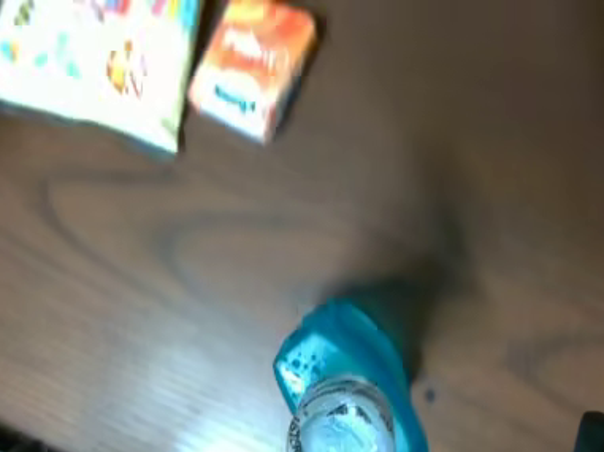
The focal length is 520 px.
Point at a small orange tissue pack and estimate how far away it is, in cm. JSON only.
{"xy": [263, 37], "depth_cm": 29.2}
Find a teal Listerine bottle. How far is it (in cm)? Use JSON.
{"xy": [355, 433], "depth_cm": 14.7}
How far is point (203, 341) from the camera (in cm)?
33.0
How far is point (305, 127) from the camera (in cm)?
31.9
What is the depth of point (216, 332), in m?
0.329
